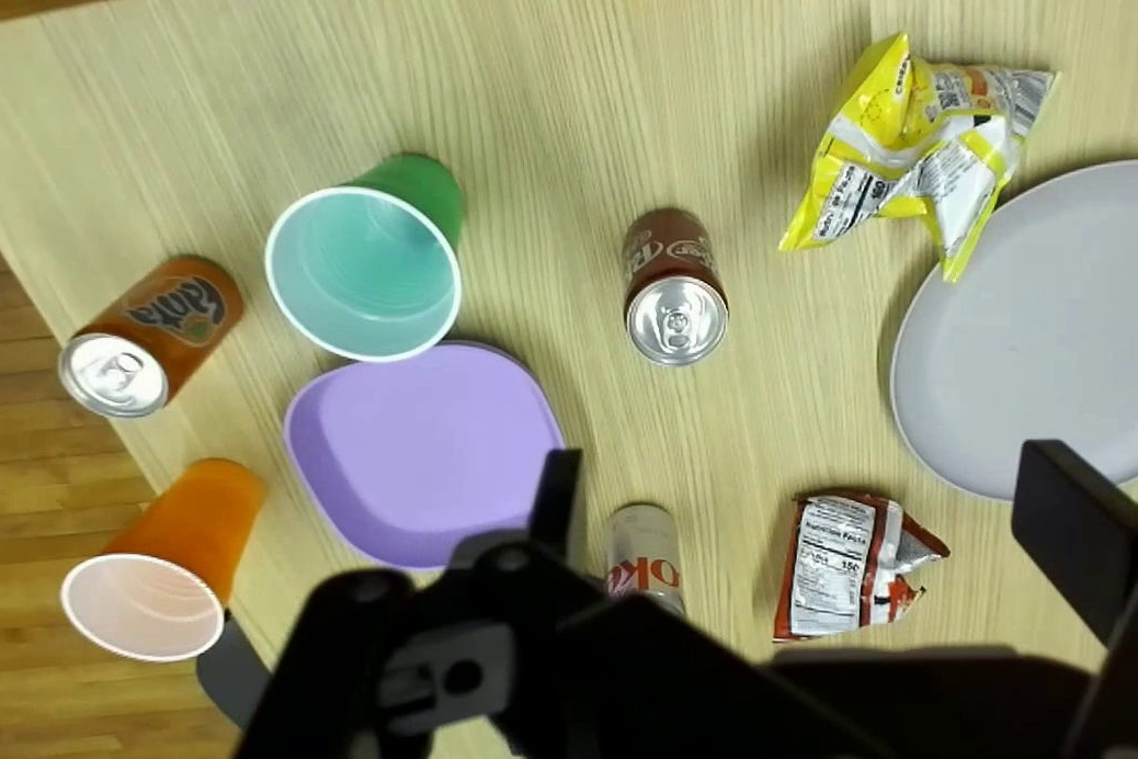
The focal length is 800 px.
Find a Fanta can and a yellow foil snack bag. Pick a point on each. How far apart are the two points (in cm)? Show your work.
Fanta can: pixel (134, 354), depth ≈ 42.7 cm
Yellow foil snack bag: pixel (919, 151), depth ≈ 42.1 cm
Gap in the image plane ≈ 42.8 cm
Depth gap = 42.7 - 42.1 = 0.6 cm
Total distance = sqrt(gap in the image plane^2 + depth gap^2) = sqrt(42.8^2 + 0.6^2) = 42.8 cm
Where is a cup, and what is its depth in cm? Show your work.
Pixel: (144, 596)
Opposite edges: (138, 520), (224, 618)
Apparent size = sqrt((224 - 138)^2 + (618 - 520)^2) = 130 px
True size ≈ 8.0 cm
Distance = focal length * true size / apparent size = 800 * 8.0 / 130 = 49.2 cm
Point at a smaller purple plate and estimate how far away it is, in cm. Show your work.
Pixel: (421, 434)
Opposite edges: (317, 505), (541, 390)
Apparent size = sqrt((541 - 317)^2 + (505 - 390)^2) = 252 px
True size ≈ 18.9 cm
Distance = focal length * true size / apparent size = 800 * 18.9 / 252 = 60.0 cm
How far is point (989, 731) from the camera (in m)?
0.086
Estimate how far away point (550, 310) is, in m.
0.529
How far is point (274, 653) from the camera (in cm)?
68.8
